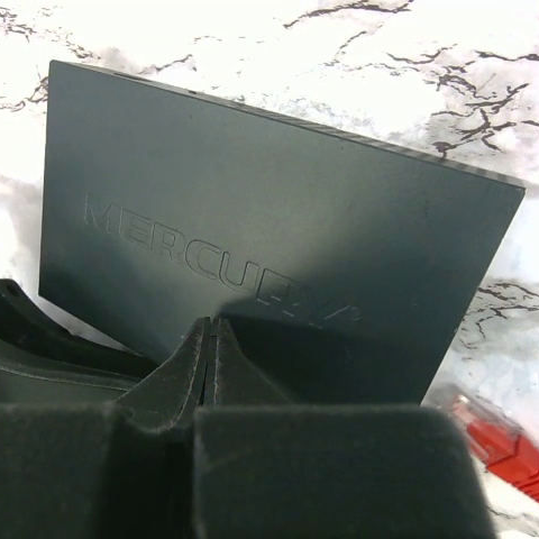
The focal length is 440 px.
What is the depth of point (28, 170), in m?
0.217
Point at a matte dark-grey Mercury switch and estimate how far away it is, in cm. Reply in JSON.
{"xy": [341, 247], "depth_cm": 12.3}
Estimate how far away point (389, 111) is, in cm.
13.2
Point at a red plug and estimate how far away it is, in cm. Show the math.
Location: (499, 442)
Opposite edges: (495, 474), (528, 439)
Size in the image = √((528 - 495)² + (474 - 439)²) = 48 px
Real size ≈ 1.5 cm
Distance from the camera = focal length × real size / size in the image = 440 × 1.5 / 48 = 13.8 cm
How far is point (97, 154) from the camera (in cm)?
15.7
